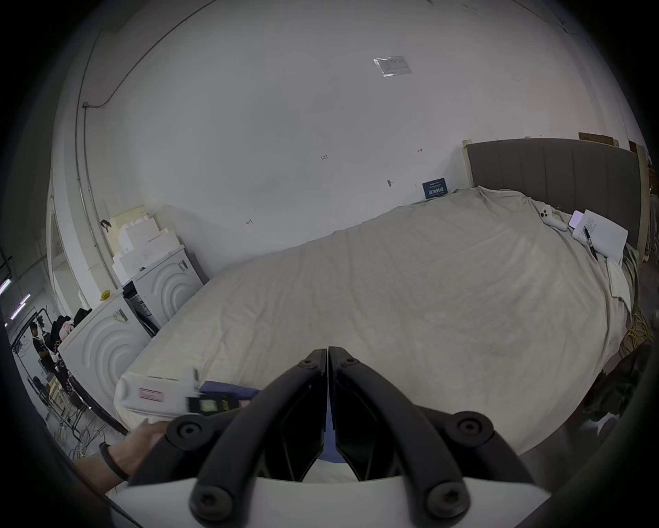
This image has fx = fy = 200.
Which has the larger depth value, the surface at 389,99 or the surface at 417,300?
the surface at 389,99
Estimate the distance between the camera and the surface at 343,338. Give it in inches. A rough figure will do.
about 16 inches
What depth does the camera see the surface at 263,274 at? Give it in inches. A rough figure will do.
about 37 inches
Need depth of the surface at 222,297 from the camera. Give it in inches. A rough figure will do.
about 34 inches
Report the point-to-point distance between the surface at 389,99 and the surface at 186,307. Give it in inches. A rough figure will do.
about 70 inches
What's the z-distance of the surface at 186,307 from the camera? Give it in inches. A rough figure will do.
about 37 inches
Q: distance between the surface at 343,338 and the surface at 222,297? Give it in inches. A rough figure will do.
about 28 inches
